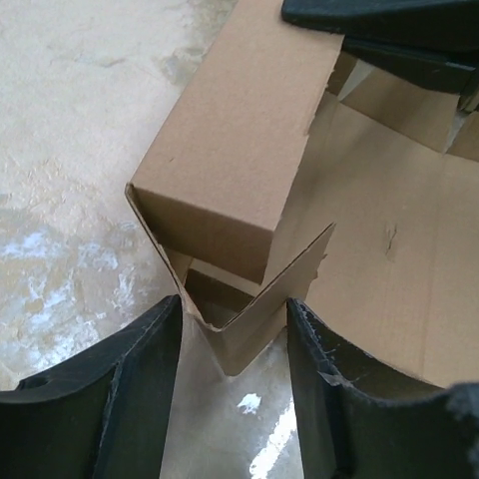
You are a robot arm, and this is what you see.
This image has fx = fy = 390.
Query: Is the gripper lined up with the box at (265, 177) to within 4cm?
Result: Nope
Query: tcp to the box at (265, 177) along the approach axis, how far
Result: Approximately 0.6in
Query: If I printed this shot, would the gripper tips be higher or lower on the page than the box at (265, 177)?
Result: Lower
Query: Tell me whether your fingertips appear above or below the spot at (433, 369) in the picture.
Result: Above
